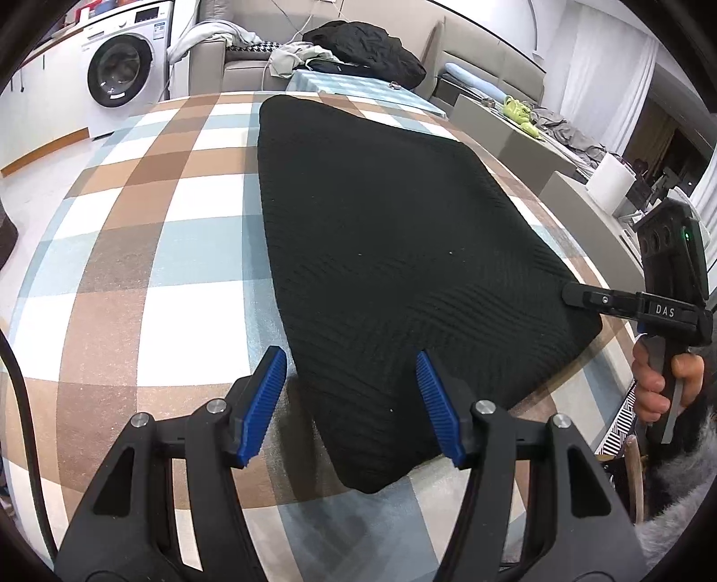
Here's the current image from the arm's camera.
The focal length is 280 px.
How far does the camera sit from pixel (469, 229) in inches?

9.7 inches.

i need the depth for pixel (481, 285)
Answer in inches.

7.8 inches.

Estimate the distance from the camera to the black knitted garment located at (395, 251). Answer in inches.

8.0 inches.

Guess how far pixel (383, 438) is from the lens. Answer in inches.

4.6 inches.

How far off is pixel (488, 235) from whoever took this picture in inches?

9.8 inches.

Tell me the distance between the black knitted garment located at (395, 251) and pixel (396, 460). Answer in inches.

5.7 inches.

How far from pixel (488, 235) is pixel (383, 438) in inches?

8.6 inches.

I'd like to know which is nearer the camera: pixel (396, 460) or pixel (249, 84).

Pixel (396, 460).

